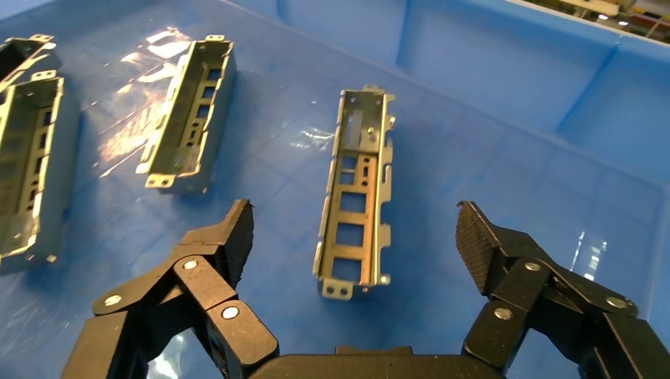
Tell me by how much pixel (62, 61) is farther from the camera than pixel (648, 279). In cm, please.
approximately 9.1 cm
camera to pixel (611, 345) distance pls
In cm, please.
approximately 8.0 cm
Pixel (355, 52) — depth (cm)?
approximately 27.8 cm
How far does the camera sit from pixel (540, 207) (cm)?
approximately 20.1 cm
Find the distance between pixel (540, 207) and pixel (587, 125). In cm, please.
approximately 6.4 cm
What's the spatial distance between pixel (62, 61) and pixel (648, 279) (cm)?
approximately 41.6 cm
